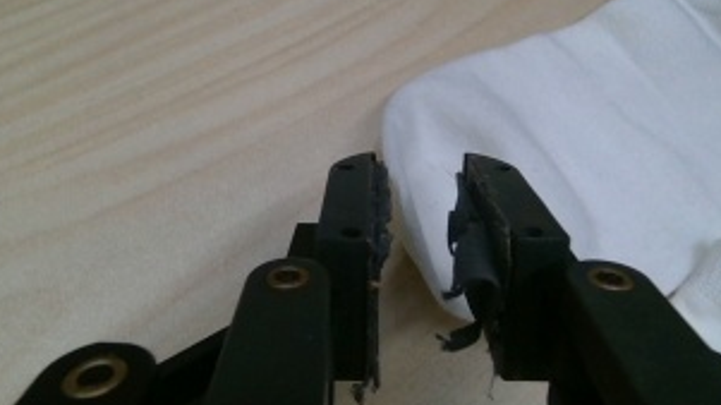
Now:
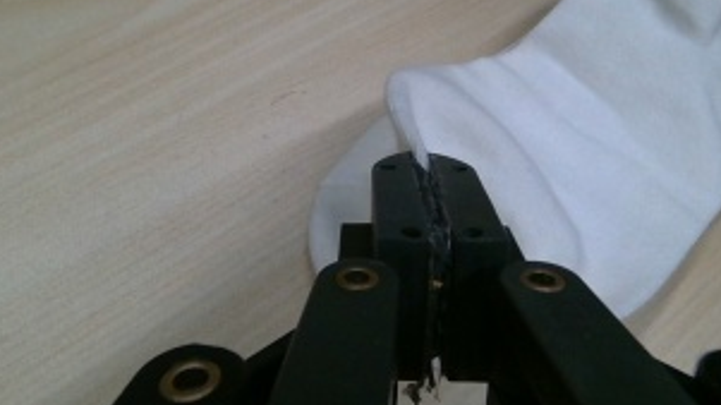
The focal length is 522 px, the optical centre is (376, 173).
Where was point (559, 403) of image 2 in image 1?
on the gripper
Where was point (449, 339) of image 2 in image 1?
on the gripper
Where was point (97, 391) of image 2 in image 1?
out of view
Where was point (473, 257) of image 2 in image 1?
on the gripper
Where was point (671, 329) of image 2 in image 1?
out of view
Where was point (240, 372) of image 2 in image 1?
on the gripper
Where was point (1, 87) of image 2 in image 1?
out of view
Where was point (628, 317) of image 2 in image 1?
out of view
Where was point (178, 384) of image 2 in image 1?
on the gripper
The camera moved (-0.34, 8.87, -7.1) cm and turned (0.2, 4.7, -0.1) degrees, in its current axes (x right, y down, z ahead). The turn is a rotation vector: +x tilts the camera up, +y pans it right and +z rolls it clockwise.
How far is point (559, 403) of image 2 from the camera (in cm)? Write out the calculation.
In image 1: it moves with the camera, so can't triangulate
Depth by eye ≈ 5.5 cm
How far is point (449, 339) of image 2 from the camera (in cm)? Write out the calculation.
In image 1: it moves with the camera, so can't triangulate
Depth by eye ≈ 8.0 cm
